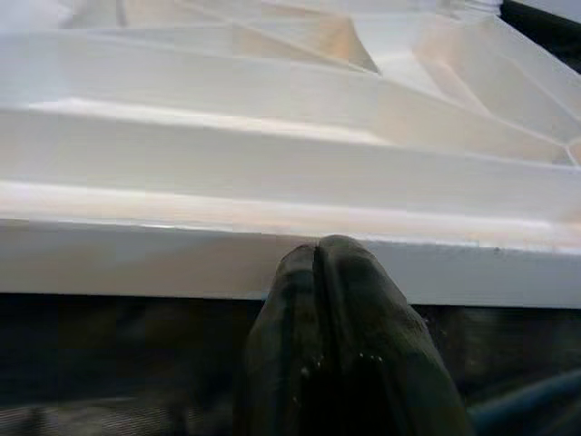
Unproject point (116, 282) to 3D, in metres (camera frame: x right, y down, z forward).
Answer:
(-0.047, 0.018, 0.099)

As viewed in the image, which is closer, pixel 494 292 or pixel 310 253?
pixel 310 253

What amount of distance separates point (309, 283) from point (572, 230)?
0.356 feet

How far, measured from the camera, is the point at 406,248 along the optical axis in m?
0.108

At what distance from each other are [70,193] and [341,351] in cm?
8.4

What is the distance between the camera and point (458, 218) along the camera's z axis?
12.1cm

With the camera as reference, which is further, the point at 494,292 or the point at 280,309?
the point at 494,292

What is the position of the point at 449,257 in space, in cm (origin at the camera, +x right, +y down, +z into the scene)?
(4.8, 1.3, 11.1)

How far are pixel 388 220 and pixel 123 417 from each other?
0.299 feet

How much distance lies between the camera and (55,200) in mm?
99

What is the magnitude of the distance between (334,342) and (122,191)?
7.2cm

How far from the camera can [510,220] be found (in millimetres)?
127

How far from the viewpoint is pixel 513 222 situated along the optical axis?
0.127m

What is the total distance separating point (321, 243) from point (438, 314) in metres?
0.080

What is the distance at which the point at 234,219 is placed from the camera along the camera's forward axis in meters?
0.105

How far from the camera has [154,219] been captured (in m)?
0.090

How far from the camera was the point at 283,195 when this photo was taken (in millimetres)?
109

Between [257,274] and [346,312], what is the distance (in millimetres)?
48

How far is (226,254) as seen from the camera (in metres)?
0.099

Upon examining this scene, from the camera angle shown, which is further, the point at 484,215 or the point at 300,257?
the point at 484,215

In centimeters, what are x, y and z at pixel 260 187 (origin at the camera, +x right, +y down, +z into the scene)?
(-0.9, -0.8, 10.6)
